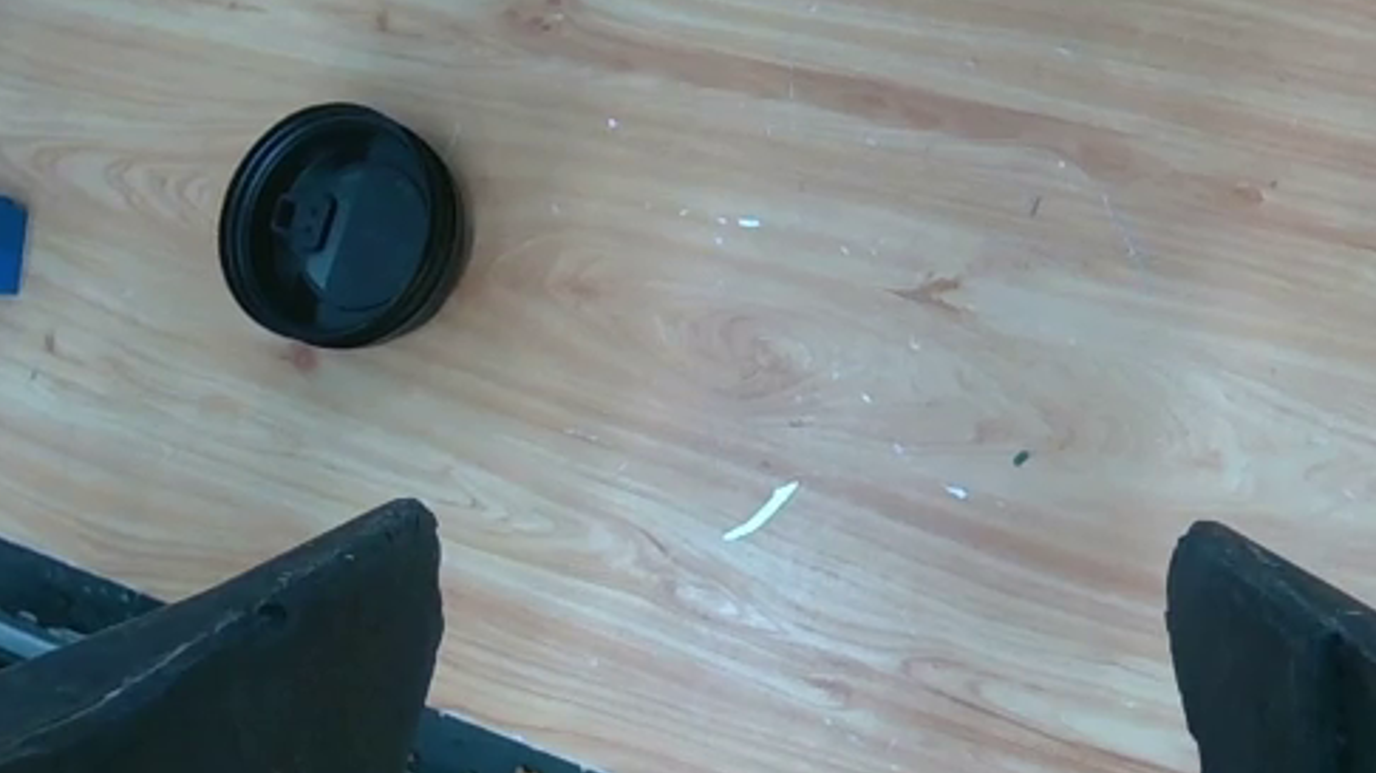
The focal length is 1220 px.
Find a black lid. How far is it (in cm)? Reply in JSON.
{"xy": [338, 219], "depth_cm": 47.3}
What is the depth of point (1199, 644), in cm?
13.2
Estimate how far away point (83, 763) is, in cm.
8.1
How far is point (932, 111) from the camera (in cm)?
43.9
